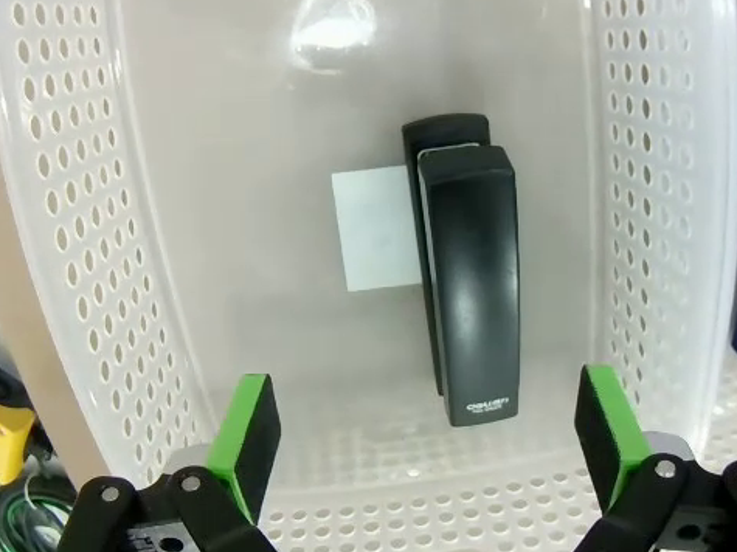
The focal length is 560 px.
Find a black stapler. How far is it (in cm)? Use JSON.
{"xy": [464, 287], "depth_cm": 18.1}
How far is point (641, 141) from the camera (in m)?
0.191
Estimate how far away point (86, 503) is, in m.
0.082
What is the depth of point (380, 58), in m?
0.204
